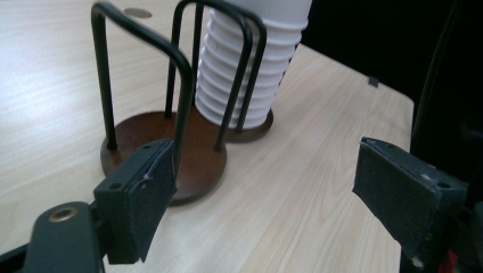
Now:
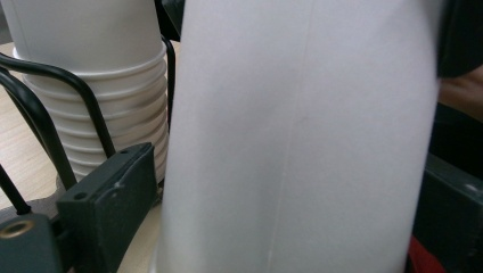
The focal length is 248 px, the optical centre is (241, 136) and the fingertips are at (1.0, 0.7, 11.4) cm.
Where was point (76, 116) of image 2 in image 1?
[233, 48]
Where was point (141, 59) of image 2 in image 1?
[293, 21]
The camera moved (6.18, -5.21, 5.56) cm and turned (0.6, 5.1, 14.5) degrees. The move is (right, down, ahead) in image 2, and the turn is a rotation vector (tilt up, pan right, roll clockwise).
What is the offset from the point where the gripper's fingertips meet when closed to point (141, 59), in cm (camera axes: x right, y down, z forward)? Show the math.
Match in image 1: (293, 21)
Lens distortion: small
With the camera's turn undone = (293, 21) rotated by (-0.6, -5.1, -14.5) degrees = (241, 19)
Disparity in x = 241 - 141 = 100 px
Pixels from centre = 241 - 241 = 0 px
Depth = (focal length * move right - pixels from centre * move ahead) / disparity = (248 * 6.18 - 0 * 5.56) / 100 = (1532.64 - 0) / 100 = 1532.64 / 100 = 15.3 cm
Right of the camera = (x - centre x) * depth / focal length = (141 - 241) * 15.3 / 248 = -6.2 cm
Down from the camera = (y - centre y) * depth / focal length = (59 - 136) * 15.3 / 248 = -4.8 cm
Offset = (right, down, depth) - fingertips = (-6.2, -4.8, 15.3) - (1.0, 0.7, 11.4) = (-7.2, -5.5, 3.9) cm
Between the fingers? no
